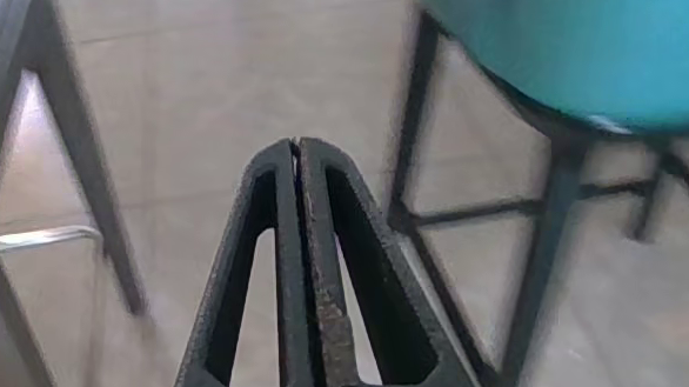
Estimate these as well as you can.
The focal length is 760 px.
From where the picture was taken, the point at (594, 238) is about 1.2 m away.
A string stretched from the point at (676, 327) to the point at (222, 182) would measure 0.7 m.
The distance between the lens and the point at (381, 42) is 1.6 m.
The depth of the point at (637, 244) is 1.2 m.
